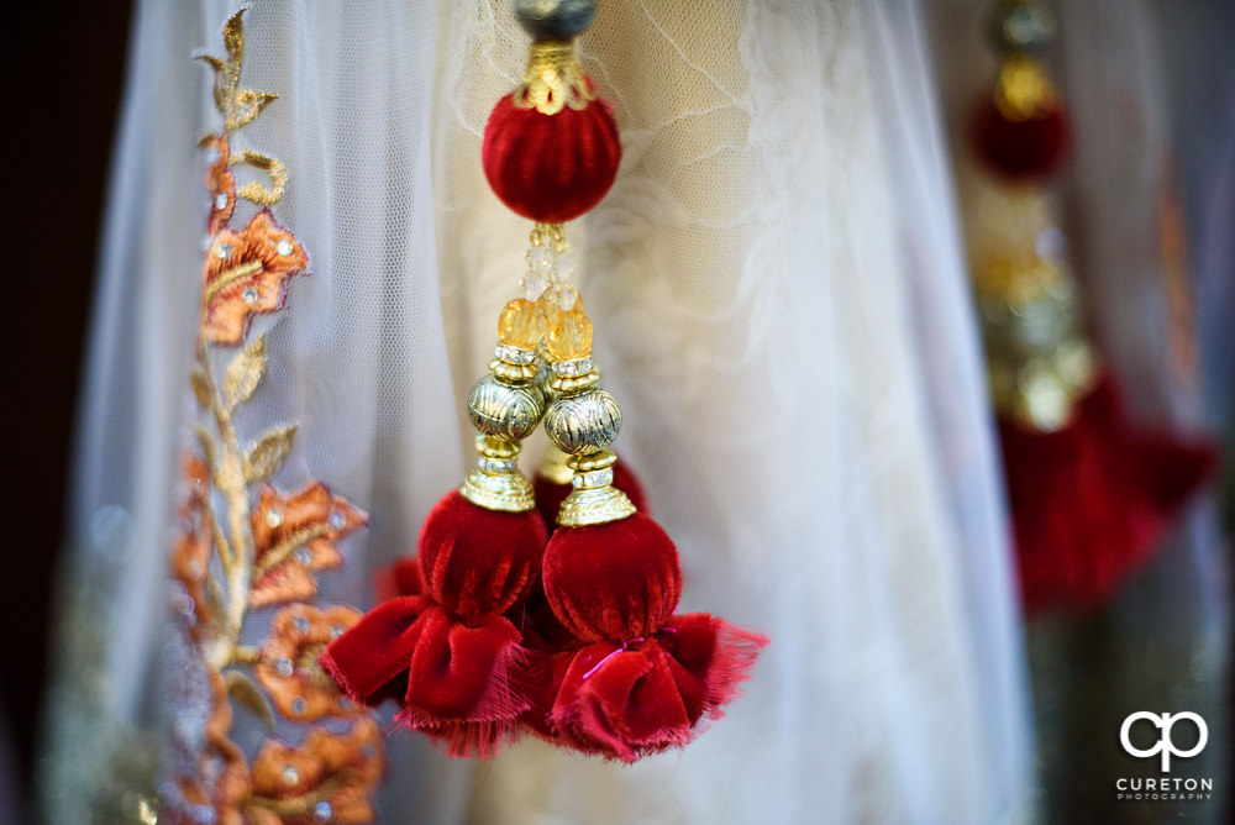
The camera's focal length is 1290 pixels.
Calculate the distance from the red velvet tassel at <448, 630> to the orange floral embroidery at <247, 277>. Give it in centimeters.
9.7
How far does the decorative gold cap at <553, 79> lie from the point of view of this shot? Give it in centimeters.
27.1
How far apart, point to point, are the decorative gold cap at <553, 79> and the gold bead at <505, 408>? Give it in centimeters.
7.0
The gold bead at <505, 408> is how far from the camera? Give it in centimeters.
27.7
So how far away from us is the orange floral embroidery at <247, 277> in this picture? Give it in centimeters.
30.3
